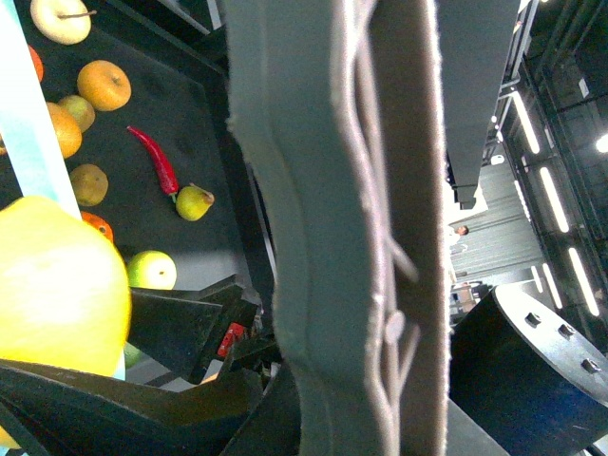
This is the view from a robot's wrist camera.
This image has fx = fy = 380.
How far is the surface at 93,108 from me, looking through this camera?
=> The camera is 61.3cm from the surface at 93,108.
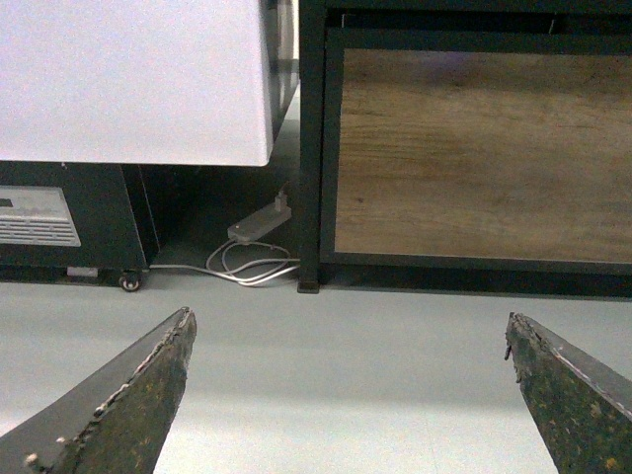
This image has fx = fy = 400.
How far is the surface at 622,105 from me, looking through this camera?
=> The camera is 67.5cm from the surface at 622,105.
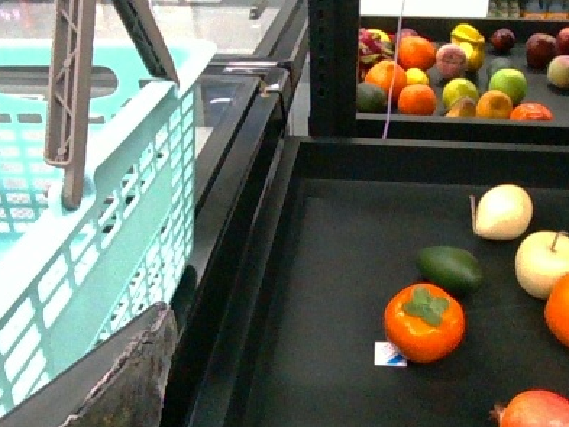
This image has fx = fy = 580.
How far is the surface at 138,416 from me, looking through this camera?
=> The camera is 9.0cm from the surface at 138,416.
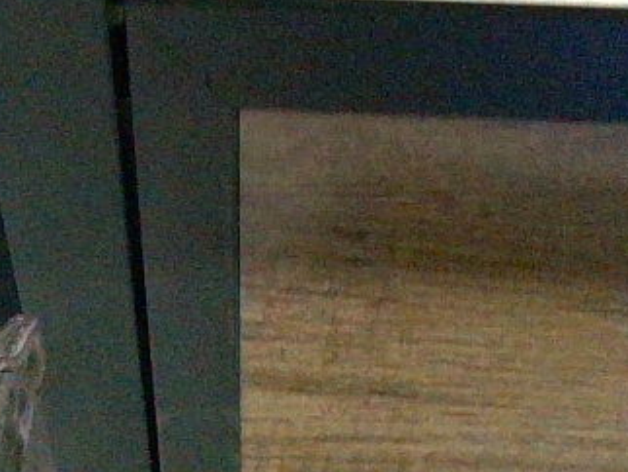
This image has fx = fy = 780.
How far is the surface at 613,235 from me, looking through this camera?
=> The camera is 22.9cm from the surface at 613,235.
